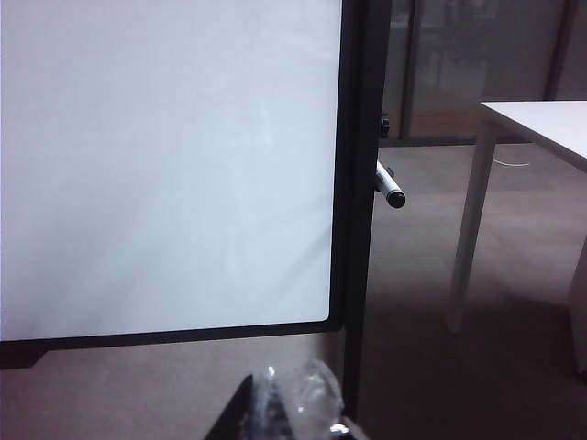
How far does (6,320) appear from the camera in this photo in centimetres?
43.6

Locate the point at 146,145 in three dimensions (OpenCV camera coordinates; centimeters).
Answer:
(-13.4, -6.5, 36.8)

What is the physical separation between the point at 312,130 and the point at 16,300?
0.345 metres

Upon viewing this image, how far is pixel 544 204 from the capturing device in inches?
92.27

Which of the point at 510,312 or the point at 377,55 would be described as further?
the point at 510,312

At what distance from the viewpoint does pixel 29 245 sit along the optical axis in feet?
1.313

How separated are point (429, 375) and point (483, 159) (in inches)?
26.16

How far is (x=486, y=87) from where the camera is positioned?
3158mm

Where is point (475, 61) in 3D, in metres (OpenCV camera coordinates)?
(1.294, -1.149, 3.070)

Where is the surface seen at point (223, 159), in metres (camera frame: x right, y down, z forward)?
(-0.069, -0.054, 0.380)

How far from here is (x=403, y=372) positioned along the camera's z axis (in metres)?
1.294

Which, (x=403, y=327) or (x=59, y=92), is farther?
(x=403, y=327)

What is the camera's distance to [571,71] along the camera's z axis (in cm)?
303.8

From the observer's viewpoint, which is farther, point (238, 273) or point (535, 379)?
point (535, 379)

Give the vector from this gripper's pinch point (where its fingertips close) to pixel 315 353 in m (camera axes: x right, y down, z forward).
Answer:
(0.066, 0.406, 1.279)

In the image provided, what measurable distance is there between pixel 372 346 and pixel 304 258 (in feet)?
3.470

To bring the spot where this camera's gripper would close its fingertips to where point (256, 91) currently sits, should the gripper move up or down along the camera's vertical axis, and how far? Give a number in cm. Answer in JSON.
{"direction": "up", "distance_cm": 14.6}

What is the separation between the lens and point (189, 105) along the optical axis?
0.356 metres

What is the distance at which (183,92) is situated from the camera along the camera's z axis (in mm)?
351

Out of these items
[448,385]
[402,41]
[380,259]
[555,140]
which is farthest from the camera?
[402,41]

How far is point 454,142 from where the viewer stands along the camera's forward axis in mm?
3323

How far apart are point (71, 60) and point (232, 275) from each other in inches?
9.41

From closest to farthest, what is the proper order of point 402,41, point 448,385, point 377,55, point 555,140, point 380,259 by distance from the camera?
point 377,55 < point 555,140 < point 448,385 < point 380,259 < point 402,41

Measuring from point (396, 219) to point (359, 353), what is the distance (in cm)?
178.5

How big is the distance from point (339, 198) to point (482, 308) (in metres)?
1.363

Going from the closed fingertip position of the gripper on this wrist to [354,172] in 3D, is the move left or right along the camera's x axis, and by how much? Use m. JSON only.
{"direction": "right", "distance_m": 0.061}

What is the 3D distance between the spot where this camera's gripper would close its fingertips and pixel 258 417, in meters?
0.013
